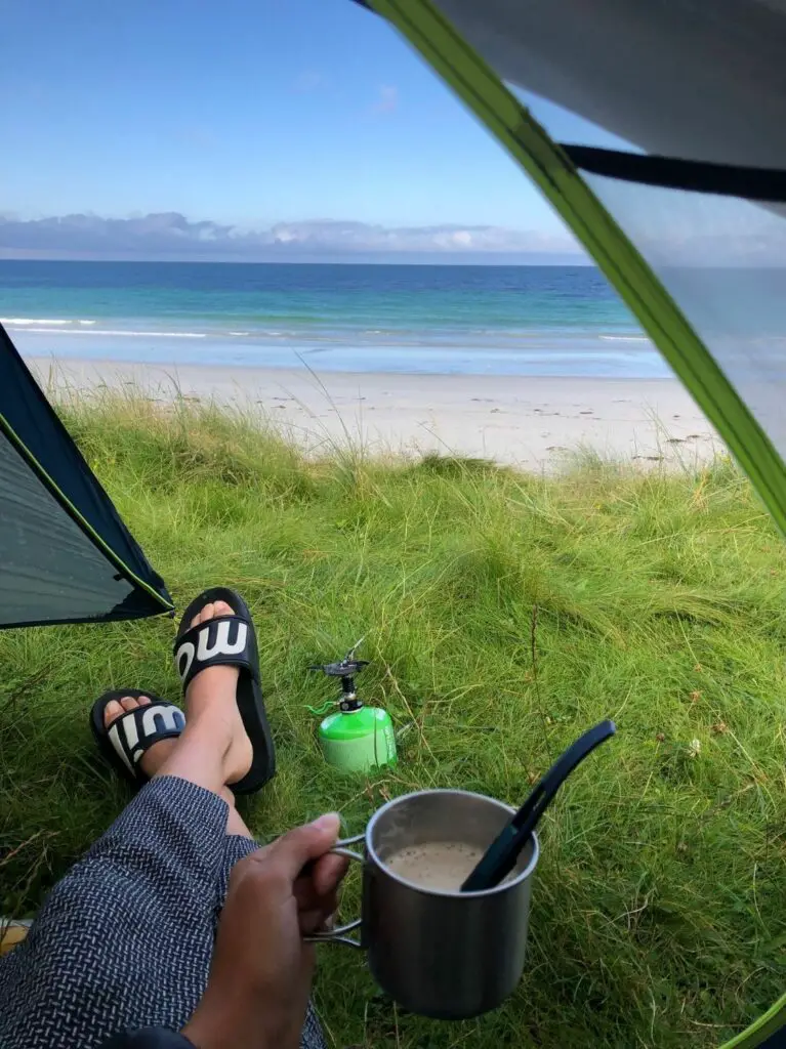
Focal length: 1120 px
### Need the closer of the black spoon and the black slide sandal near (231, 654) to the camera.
the black spoon

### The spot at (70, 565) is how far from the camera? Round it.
1.3 m

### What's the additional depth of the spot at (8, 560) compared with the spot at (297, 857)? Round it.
0.6 m

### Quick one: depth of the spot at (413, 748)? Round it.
1.2 m

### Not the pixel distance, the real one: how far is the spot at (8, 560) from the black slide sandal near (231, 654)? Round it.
0.3 m

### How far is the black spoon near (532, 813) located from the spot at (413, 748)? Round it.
0.6 m

